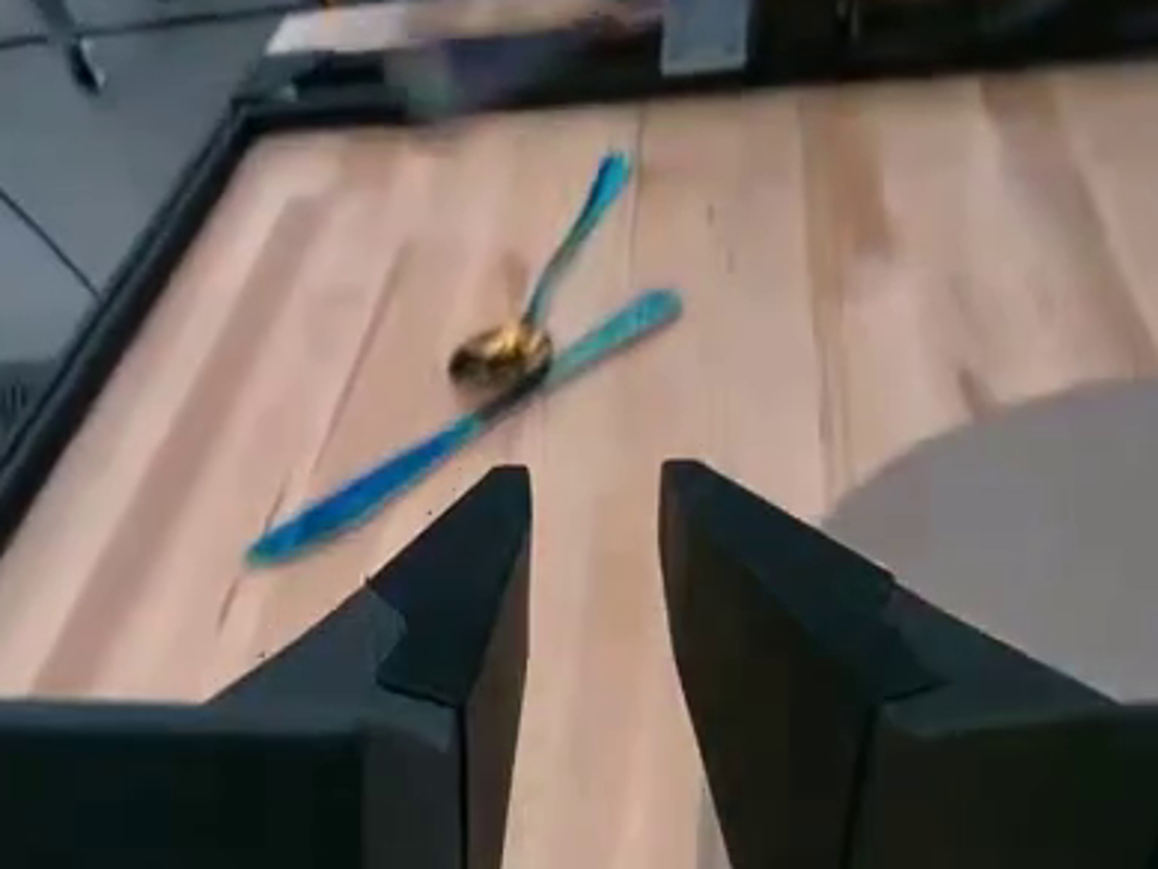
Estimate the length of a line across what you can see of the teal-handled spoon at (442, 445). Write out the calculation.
True size ≈ 23.1 cm
Endpoints: (256, 564), (678, 296)
Size in pixels = √((678 - 256)² + (564 - 296)²) = 500 px
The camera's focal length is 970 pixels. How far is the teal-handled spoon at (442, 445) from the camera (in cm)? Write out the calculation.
Depth = focal length · true size / size in pixels = 970 · 23.1 / 500 = 44.8 cm
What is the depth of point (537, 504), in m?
0.403
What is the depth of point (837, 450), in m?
0.390
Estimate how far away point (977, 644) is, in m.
0.065
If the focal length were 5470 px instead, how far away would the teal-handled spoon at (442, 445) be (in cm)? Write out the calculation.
Depth = focal length · true size / size in pixels = 5470 · 23.1 / 500 = 252.7 cm
